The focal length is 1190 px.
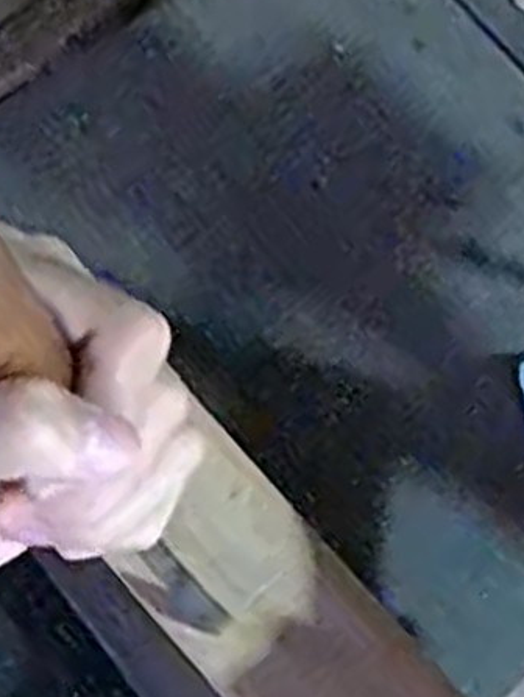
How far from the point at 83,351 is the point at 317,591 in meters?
0.239

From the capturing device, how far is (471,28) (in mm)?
603

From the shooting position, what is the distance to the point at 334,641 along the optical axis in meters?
0.467

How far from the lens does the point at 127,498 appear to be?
0.290 m

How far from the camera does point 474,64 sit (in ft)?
1.964

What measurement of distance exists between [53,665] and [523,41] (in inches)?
14.70

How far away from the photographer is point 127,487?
285 mm

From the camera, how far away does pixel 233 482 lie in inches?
19.38

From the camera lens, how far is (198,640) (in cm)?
45.5

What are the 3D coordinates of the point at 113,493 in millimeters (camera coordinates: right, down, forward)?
(-35, 34, 282)

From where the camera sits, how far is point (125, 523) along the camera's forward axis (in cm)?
30.0

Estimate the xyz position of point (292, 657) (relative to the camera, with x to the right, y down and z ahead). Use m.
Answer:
(0.012, 0.122, 0.462)

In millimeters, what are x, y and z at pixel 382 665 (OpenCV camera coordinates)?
(48, 128, 471)

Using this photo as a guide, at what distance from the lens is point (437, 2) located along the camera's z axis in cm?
60.8
